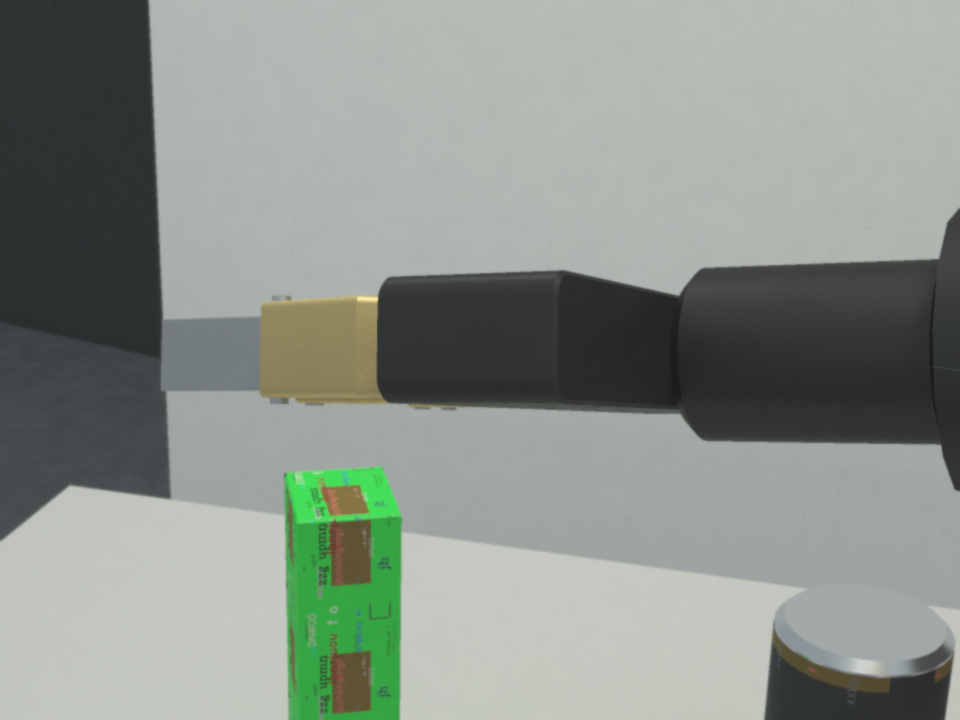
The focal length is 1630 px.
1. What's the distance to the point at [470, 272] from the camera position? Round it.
About 111 cm from the camera.
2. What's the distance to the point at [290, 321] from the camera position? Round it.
About 38 cm from the camera.
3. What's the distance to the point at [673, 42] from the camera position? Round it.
About 103 cm from the camera.
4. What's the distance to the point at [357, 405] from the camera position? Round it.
About 117 cm from the camera.
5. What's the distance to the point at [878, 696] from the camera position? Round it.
About 65 cm from the camera.
